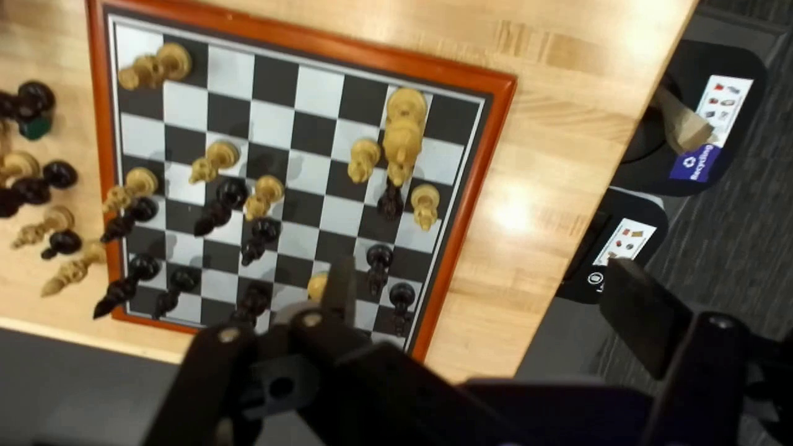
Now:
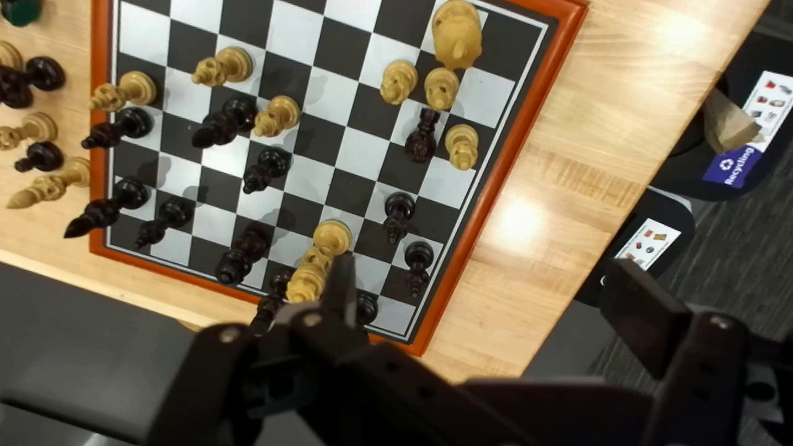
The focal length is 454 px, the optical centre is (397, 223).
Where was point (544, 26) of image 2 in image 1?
[481, 101]
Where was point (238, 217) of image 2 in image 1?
[240, 277]
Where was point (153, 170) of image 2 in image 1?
[162, 246]
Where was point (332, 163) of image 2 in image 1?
[316, 226]
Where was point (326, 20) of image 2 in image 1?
[296, 112]
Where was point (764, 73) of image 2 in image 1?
[712, 77]
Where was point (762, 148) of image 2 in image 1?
[720, 144]
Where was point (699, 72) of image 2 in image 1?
[620, 120]
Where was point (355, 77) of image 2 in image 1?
[328, 154]
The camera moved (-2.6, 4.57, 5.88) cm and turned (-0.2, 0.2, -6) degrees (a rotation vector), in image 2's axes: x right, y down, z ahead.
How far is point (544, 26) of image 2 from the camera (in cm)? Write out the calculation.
Same point in image 1: (481, 101)
Lens distortion: small
Without the rotation = (481, 101) rotated by (0.2, -0.2, 6) degrees = (492, 109)
Parallax in y = 109 - 26 = 83 px
Pixels from centre = 109 - 223 = -114 px
Depth = (focal length * move down - pixels from centre * move ahead) / parallax = (454 * 4.57 - (-114) * 5.88) / 83 = (2074.78 - (-670.32)) / 83 = 2745.1 / 83 = 33.1 cm
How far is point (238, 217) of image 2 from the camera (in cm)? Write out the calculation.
Same point in image 1: (240, 277)
Lens distortion: small
Without the rotation = (240, 277) rotated by (0.2, -0.2, 6) degrees = (234, 259)
Parallax in y = 259 - 217 = 42 px
Pixels from centre = 259 - 223 = 36 px
Depth = (focal length * move down - pixels from centre * move ahead) / parallax = (454 * 4.57 - 36 * 5.88) / 42 = (2074.78 - 211.68) / 42 = 1863.1 / 42 = 44.4 cm
